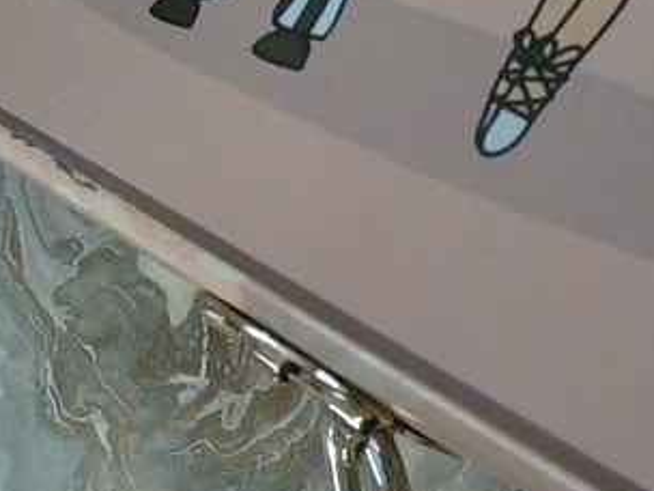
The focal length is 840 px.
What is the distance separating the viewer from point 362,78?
0.236 ft

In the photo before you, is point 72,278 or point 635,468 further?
point 72,278

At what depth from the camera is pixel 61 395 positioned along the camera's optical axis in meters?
0.190

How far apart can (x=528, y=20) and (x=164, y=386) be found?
13.1cm

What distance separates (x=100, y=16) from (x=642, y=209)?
6.0 centimetres

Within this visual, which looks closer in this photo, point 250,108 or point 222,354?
point 250,108

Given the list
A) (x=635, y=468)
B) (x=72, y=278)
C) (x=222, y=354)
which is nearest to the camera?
(x=635, y=468)

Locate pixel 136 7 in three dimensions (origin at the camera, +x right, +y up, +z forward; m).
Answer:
(-0.019, 0.024, 0.088)

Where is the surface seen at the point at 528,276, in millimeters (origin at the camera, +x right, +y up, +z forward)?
(15, -2, 60)

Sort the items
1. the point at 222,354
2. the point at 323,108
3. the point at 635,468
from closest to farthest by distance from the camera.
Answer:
the point at 635,468, the point at 323,108, the point at 222,354

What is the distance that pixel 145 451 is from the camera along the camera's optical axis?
174mm

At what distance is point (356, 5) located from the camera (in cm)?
7.5

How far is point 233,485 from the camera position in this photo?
0.161 metres

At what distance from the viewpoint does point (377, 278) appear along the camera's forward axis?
66mm

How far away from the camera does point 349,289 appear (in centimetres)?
6.7

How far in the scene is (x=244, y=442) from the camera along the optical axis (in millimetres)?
164

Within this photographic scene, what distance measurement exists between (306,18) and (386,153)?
1.7cm

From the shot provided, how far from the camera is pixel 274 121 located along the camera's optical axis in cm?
7.5

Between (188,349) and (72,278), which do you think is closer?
(188,349)

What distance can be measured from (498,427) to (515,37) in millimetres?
31

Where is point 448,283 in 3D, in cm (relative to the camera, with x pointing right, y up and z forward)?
(0.9, -0.3, 6.3)

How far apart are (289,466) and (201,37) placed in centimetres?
9.6

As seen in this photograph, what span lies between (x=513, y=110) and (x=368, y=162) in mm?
13
